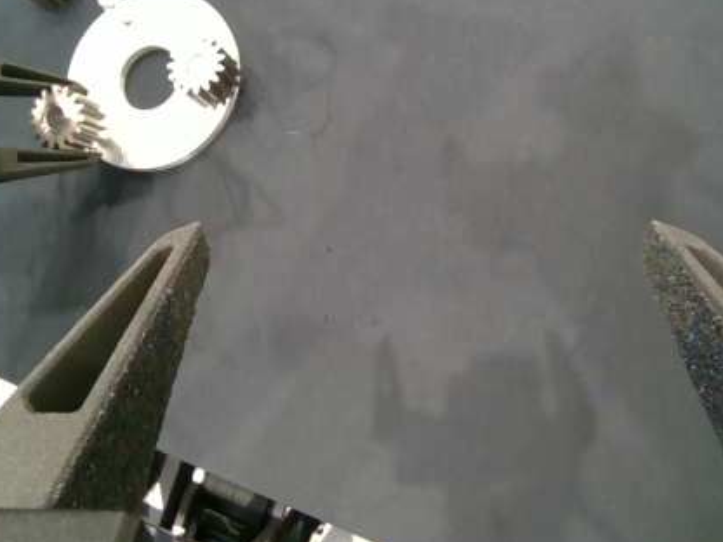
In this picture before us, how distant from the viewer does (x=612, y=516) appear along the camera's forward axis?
32.5 centimetres

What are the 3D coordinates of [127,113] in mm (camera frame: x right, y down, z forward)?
(-171, -115, 414)

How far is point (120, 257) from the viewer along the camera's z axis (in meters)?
0.411

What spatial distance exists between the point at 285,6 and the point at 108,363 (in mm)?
382

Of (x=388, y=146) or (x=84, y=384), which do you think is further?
(x=388, y=146)

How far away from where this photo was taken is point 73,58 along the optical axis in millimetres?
425

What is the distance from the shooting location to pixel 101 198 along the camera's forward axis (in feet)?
1.377

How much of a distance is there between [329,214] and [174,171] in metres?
0.122

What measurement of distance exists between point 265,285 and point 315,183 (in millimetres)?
78

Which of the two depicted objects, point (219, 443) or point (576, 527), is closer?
point (576, 527)

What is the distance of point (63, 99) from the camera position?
15.29 inches

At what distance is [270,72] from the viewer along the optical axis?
1.322 feet

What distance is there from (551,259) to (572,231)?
22 mm

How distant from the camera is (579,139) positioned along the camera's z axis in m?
0.353

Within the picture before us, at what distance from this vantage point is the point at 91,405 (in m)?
0.078

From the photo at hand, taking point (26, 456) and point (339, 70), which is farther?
point (339, 70)

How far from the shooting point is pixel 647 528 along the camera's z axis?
0.321 meters

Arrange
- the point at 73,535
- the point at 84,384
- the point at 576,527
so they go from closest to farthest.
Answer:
the point at 73,535 → the point at 84,384 → the point at 576,527

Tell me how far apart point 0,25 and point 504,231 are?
43.3 cm

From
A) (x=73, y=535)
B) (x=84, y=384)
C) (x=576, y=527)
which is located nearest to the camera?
(x=73, y=535)

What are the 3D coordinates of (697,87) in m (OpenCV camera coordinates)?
(0.208, -0.114, 0.342)

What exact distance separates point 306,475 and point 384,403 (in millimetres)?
69

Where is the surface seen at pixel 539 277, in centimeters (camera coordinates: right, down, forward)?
(11.1, 0.4, 34.9)
